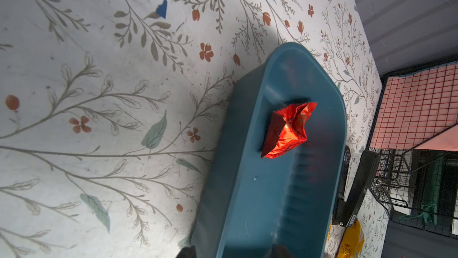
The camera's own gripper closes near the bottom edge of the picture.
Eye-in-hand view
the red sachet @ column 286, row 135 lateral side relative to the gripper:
right
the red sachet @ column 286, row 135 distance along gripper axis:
13 centimetres
